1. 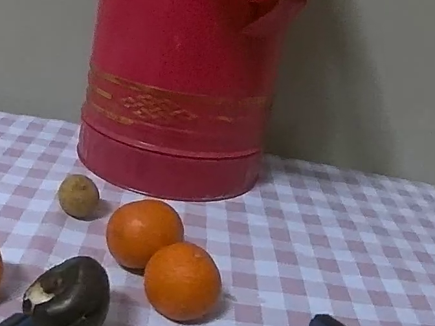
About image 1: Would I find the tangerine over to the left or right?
left
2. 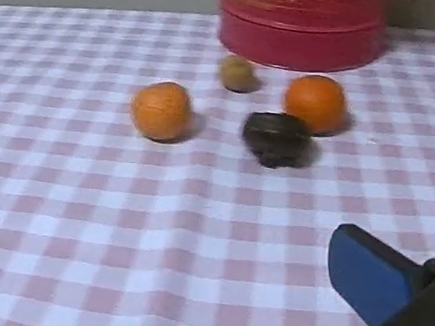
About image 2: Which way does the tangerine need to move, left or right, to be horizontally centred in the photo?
left
